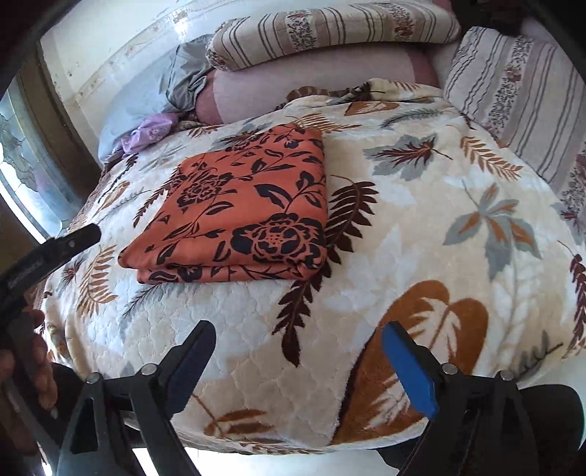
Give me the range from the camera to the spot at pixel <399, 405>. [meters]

0.127 meters

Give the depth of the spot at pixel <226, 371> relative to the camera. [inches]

6.6 inches

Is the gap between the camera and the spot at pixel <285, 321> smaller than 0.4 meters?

Yes

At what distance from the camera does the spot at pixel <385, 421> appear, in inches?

4.9 inches

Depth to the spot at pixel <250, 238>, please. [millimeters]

185 millimeters

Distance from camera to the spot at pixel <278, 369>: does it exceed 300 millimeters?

No

